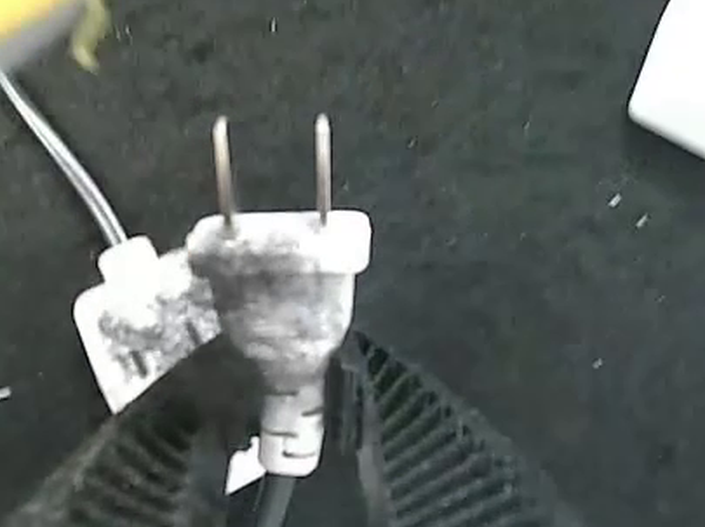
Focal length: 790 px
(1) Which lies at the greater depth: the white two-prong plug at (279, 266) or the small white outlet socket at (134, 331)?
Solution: small white outlet socket
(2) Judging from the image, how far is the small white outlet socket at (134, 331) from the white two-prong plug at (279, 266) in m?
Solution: 0.069
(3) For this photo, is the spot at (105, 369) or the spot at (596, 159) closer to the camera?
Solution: spot at (105, 369)
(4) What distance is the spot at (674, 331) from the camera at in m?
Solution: 0.199
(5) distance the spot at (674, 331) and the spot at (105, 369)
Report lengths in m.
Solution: 0.136
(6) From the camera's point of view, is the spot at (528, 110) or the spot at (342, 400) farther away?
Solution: spot at (528, 110)
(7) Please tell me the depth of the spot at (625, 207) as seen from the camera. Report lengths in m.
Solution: 0.201
